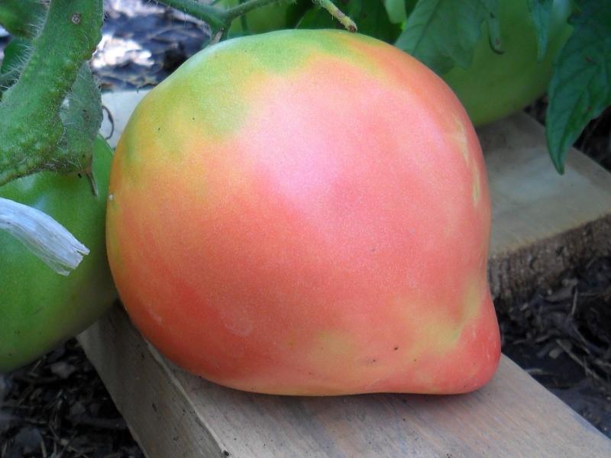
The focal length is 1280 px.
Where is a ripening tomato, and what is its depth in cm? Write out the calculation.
Position in the image: (308, 219)
Edges: (130, 118), (497, 332)
Apparent size = √((497 − 130)² + (332 − 118)²) = 425 px
Real size ≈ 10.0 cm
Depth = focal length × real size / apparent size = 1280 × 10.0 / 425 = 30.1 cm
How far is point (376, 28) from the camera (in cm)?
39.9
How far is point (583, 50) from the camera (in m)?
0.359
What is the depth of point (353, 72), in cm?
30.8
